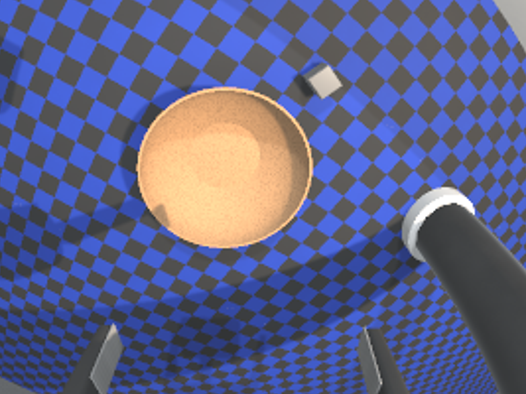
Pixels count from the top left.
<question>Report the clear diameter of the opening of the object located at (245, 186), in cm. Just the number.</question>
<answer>13</answer>
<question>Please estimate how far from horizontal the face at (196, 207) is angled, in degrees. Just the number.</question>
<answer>42</answer>
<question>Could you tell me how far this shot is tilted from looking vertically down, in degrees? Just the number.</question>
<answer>29</answer>
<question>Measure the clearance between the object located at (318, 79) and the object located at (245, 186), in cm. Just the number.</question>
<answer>3</answer>
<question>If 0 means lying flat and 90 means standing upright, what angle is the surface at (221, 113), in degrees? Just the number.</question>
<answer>35</answer>
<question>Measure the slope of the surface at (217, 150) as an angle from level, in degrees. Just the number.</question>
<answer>0</answer>
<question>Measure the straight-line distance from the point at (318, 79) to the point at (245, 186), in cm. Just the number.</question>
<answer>11</answer>
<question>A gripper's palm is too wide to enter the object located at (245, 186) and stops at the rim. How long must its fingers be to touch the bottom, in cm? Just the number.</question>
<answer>4</answer>
